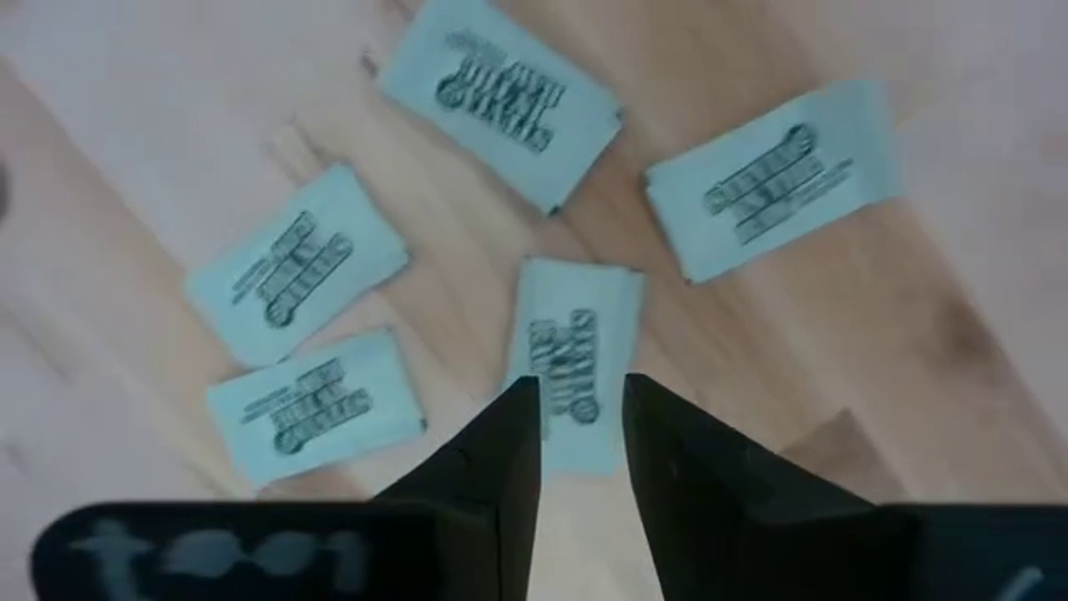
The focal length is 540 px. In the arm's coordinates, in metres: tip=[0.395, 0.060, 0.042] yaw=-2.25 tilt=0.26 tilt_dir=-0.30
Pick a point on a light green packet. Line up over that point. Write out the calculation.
Light green packet: at (473, 75)
Going straight down, the gripper lands at: (590, 355)
Offset right in the image ≈ -0.032 m
Offset up in the image ≈ 0.076 m
Image right, in the arm's axes = (cos(yaw), sin(yaw)) = (cos(-2.25), sin(-2.25)) = (-0.628, -0.778)
Image up, in the arm's axes = (-sin(yaw), cos(yaw)) = (0.778, -0.628)
Move = offset right × image right + offset up × image up = -0.032 × (-0.628, -0.778) + 0.076 × (0.778, -0.628) = (0.079, -0.023) m
Goal = tip + move = (0.395, 0.060) + (0.079, -0.023) = (0.474, 0.037) m
Distance to move = √(0.079² + (-0.023)²) = 0.082 m
Lined up before moving (within 0.02 m)? 0.082 ≥ 0.02, so no
